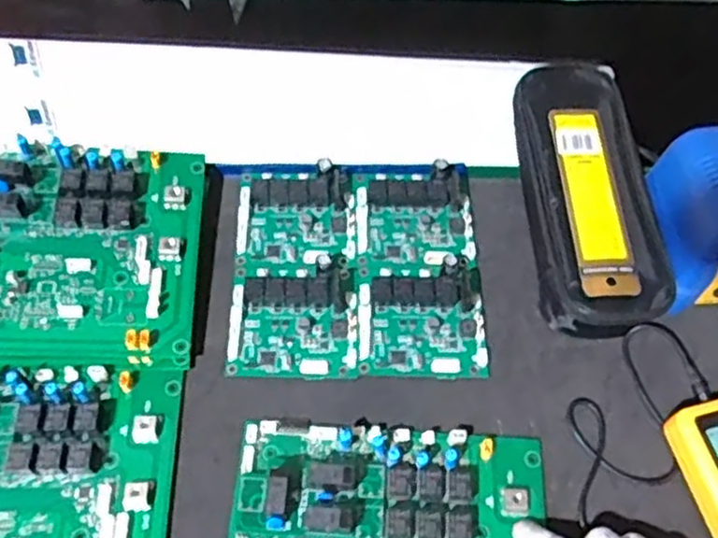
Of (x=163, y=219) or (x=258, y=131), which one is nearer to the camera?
(x=163, y=219)

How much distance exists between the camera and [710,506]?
0.461 meters

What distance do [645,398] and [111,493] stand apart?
370 mm

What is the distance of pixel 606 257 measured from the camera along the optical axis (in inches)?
20.63

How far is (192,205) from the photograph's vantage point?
1.843 feet

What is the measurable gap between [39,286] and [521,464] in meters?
0.358

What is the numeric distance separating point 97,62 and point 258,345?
526 millimetres

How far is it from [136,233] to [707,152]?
16.45 inches

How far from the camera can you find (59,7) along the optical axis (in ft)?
2.859

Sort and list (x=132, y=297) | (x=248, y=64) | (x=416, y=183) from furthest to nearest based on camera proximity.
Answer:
(x=248, y=64)
(x=416, y=183)
(x=132, y=297)

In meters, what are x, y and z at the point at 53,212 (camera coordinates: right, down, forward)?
(-0.227, -0.042, 0.539)

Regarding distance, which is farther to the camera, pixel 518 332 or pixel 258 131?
pixel 258 131

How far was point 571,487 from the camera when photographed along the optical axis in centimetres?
48.2

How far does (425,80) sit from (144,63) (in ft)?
1.145

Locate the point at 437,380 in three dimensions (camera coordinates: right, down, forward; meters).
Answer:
(0.056, 0.080, 0.519)

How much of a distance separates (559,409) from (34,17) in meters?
0.760

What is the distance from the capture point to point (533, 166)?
1.890 ft

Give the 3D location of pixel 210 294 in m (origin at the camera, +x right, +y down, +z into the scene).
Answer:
(-0.113, 0.020, 0.551)

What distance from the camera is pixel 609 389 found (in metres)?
0.516

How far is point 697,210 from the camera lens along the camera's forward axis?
20.12 inches

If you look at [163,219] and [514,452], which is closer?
[514,452]

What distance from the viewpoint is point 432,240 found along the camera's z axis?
22.75 inches

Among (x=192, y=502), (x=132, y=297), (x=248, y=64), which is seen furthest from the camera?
(x=248, y=64)
